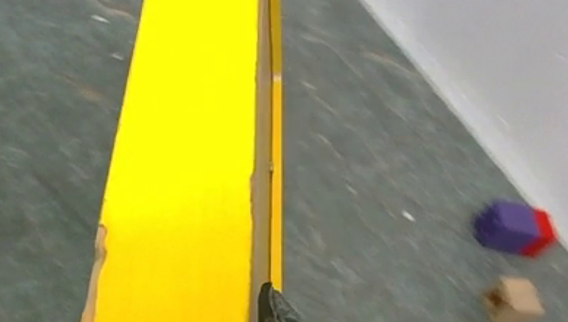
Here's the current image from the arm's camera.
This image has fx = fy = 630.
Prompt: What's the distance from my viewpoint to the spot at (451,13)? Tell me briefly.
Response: It's 711mm away.

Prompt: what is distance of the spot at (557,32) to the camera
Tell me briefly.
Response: 635mm or so.

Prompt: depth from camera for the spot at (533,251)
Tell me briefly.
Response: Estimated at 587mm.

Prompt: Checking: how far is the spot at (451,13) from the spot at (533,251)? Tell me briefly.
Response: Around 270mm.

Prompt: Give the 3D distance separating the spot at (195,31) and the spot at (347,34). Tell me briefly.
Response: Best guess: 614mm.

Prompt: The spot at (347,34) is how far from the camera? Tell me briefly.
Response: Roughly 709mm.

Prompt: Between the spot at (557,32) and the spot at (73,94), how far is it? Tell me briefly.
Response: My estimate is 445mm.

